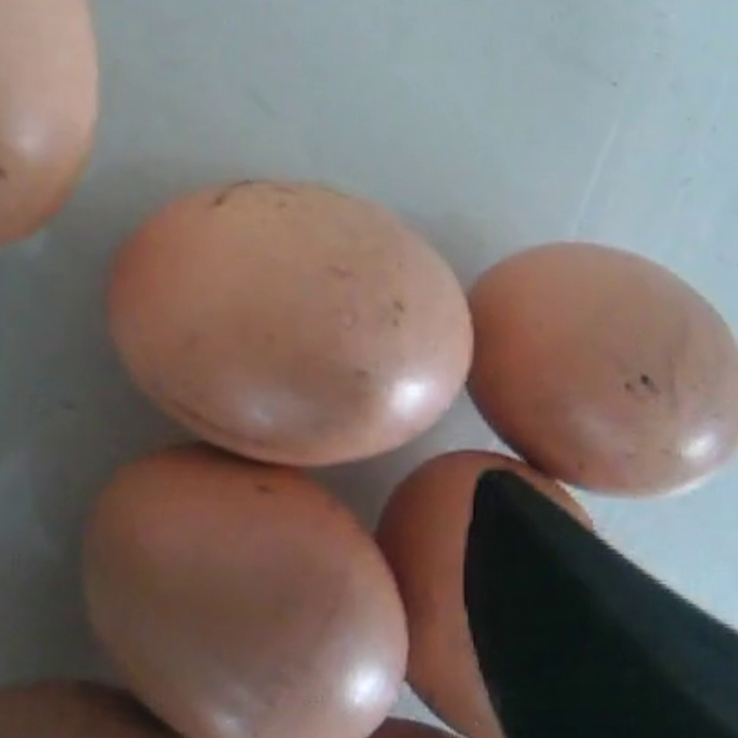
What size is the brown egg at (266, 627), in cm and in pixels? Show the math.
True size ≈ 5.1 cm
Edges: (115, 477), (370, 731)
Size in the image = √((370 - 115)² + (731 - 477)²) = 360 px
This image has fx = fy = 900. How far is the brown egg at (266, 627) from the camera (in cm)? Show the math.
Distance from the camera = focal length × true size / size in the image = 900 × 5.1 / 360 = 12.8 cm
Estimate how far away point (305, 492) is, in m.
0.13
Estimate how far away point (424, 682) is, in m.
0.15
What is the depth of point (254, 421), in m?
0.12
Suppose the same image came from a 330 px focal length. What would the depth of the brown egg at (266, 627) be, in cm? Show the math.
Distance from the camera = focal length × true size / size in the image = 330 × 5.1 / 360 = 4.7 cm
